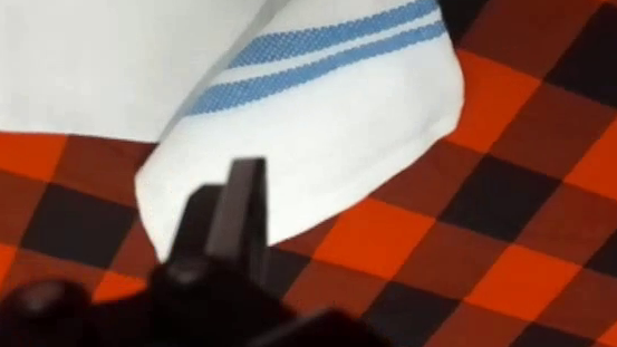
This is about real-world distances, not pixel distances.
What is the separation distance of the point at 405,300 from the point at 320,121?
12.0 cm

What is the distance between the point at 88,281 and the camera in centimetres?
37.9

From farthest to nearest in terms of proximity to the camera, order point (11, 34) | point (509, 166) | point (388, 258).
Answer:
point (388, 258)
point (509, 166)
point (11, 34)

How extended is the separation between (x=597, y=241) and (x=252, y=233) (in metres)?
0.285

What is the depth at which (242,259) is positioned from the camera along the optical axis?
4.93 inches

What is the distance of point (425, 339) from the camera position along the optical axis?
16.33 inches

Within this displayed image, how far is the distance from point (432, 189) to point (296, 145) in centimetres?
6.8

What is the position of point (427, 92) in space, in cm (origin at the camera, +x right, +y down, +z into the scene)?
(4.6, -3.2, 31.4)

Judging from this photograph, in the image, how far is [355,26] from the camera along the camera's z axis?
0.294 metres

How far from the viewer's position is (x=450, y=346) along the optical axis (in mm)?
418

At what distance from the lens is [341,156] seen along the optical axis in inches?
12.94

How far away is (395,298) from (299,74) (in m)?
0.139

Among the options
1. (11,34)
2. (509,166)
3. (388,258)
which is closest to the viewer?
(11,34)

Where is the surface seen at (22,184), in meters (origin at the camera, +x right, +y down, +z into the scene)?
(-0.117, 0.004, 0.342)

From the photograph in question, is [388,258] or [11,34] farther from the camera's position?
[388,258]

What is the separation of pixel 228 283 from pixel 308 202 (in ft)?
0.742

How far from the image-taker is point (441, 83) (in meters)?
0.312

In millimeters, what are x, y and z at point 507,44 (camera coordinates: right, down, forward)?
(77, -50, 311)

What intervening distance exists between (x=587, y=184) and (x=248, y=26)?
166mm

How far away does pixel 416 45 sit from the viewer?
0.988 feet

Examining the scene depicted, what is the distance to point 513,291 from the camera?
396 millimetres
